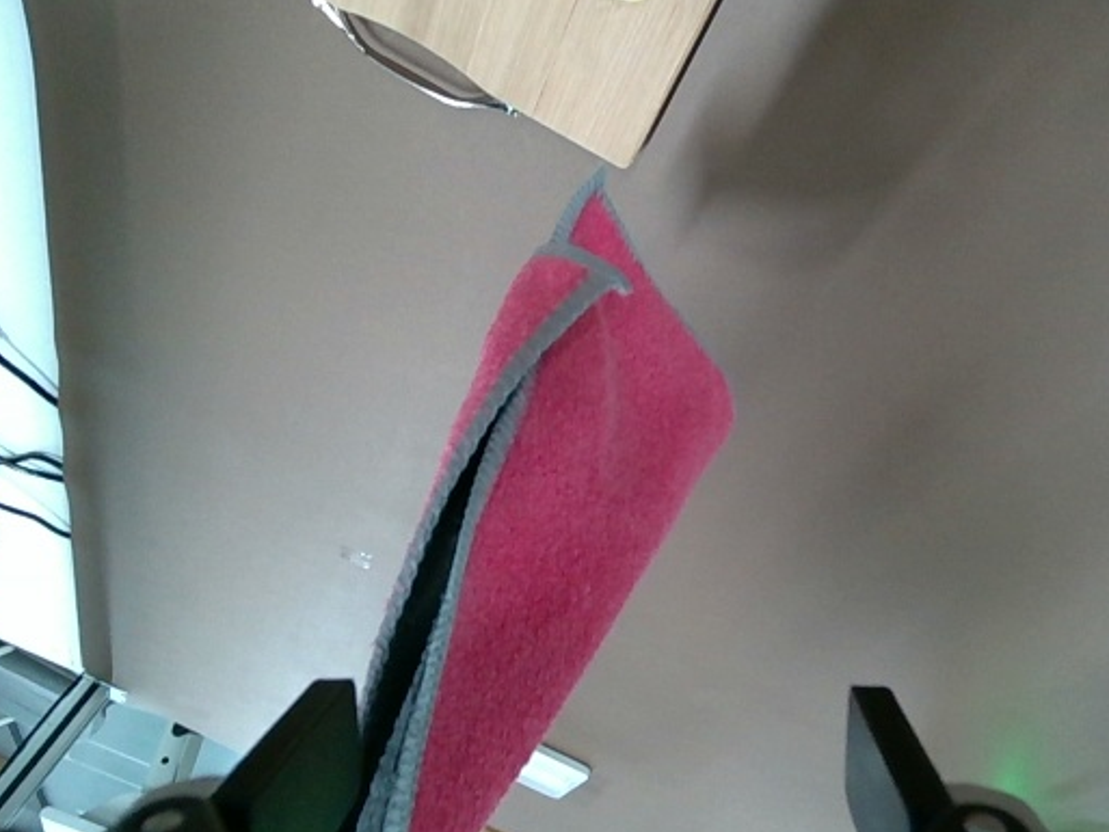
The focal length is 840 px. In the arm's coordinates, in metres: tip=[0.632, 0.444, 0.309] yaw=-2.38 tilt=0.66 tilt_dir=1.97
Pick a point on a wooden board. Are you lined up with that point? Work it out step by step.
Wooden board: pixel (589, 63)
Where the gripper would land if lowered straight down: (704, 412)
Gap right in the picture: about -0.101 m
Gap up in the picture: about 0.012 m
Picture right, in the arm's axes = (cos(yaw), sin(yaw)) = (cos(-2.38), sin(-2.38)) = (-0.724, -0.690)
Picture up, in the arm's axes = (-sin(yaw), cos(yaw)) = (0.690, -0.724)
Move = gap right * picture right + gap up * picture up = -0.101 * (-0.724, -0.690) + 0.012 * (0.690, -0.724) = (0.081, 0.061) m
Goal = tip + move = (0.632, 0.444) + (0.081, 0.061) = (0.713, 0.505) m
Length of the move = sqrt(0.081^2 + 0.061^2) = 0.101 m
Lined up (within 0.02 m)? 0.101 >= 0.02, so no
